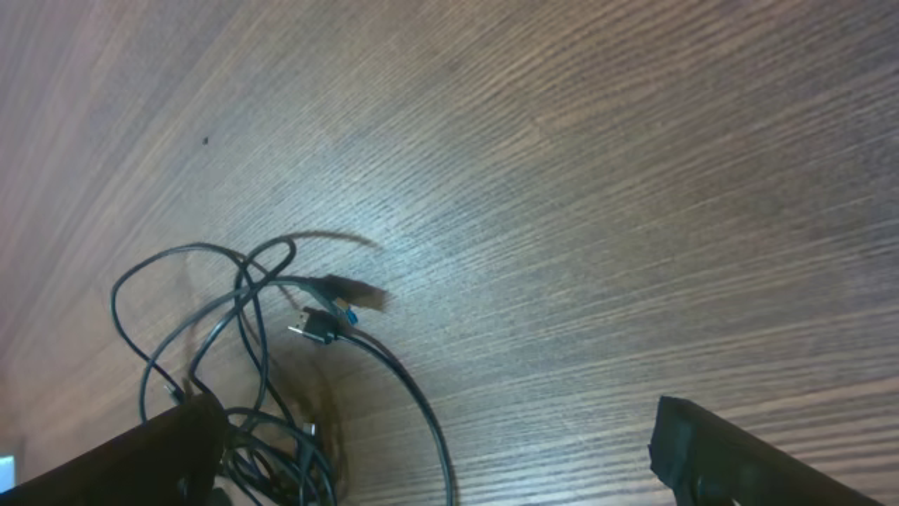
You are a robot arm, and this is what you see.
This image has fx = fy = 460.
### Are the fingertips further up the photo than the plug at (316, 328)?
No.

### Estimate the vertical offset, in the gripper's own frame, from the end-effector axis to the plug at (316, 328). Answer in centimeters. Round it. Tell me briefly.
Move the gripper 8 cm down.

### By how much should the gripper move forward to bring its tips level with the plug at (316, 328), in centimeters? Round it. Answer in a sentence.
The forward distance from the fingertips along the gripper's axis to the plug at (316, 328) is 15 cm.

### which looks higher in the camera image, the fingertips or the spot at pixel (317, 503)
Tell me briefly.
The fingertips are higher in the camera image.

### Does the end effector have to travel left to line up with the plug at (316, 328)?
yes

